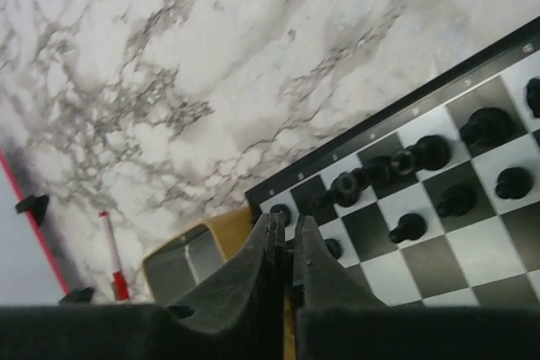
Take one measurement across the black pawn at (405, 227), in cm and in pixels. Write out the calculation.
True size: about 2.0 cm
Edges: (390, 231), (425, 223)
Size in the image = sqrt((425 - 390)^2 + (231 - 223)^2) = 36 px
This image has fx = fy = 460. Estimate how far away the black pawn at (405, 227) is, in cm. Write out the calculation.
Depth = focal length * true size / size in the image = 460 * 2.0 / 36 = 25.6 cm
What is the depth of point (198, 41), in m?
0.377
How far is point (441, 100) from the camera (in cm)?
24.0
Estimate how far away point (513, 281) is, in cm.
23.2
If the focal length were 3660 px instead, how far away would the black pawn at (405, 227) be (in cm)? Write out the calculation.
Depth = focal length * true size / size in the image = 3660 * 2.0 / 36 = 203.3 cm
